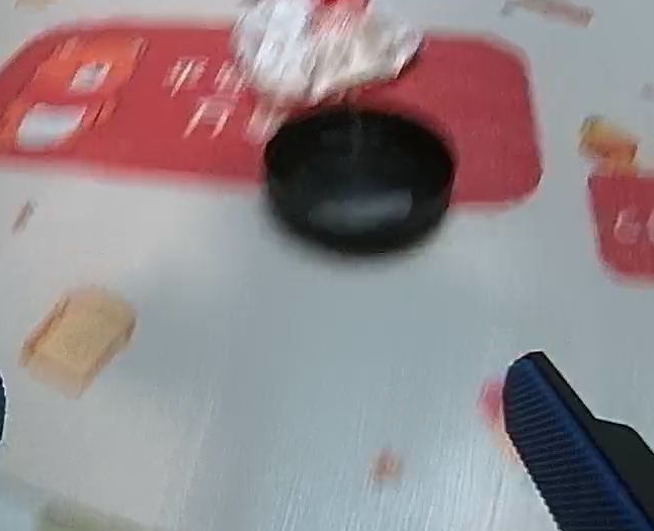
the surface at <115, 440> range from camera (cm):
22
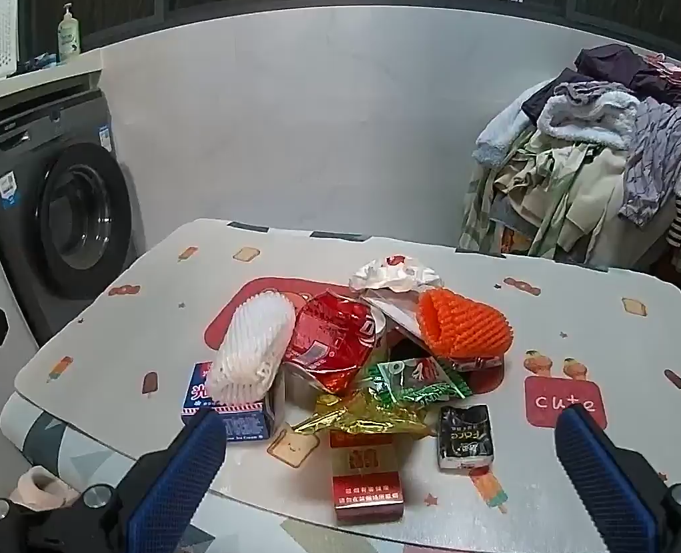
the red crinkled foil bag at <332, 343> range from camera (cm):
42
